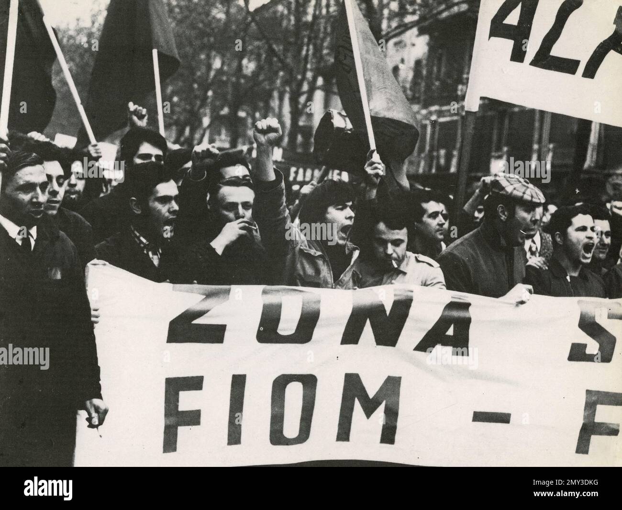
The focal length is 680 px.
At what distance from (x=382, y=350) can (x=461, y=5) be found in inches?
84.5

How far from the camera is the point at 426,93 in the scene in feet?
13.5

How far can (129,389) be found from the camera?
13.0 feet

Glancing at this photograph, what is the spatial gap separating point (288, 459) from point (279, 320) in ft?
2.73

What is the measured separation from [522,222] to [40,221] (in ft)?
9.53

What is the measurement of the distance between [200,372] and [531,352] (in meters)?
2.02

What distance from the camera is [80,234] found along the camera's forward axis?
155 inches

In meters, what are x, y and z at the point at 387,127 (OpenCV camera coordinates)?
(0.47, -0.77, 4.15)

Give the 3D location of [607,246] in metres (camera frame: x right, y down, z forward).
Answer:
(1.91, -0.05, 4.41)

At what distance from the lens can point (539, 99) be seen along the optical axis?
4.21m

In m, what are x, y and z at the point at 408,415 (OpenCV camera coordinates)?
(0.59, 0.98, 4.16)

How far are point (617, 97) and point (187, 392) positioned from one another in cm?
320

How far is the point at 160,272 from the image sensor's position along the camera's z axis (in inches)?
157

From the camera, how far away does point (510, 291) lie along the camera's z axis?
169 inches

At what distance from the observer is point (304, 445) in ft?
13.4

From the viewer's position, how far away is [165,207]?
401 centimetres

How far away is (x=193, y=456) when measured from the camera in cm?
403

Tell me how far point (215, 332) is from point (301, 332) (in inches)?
20.1
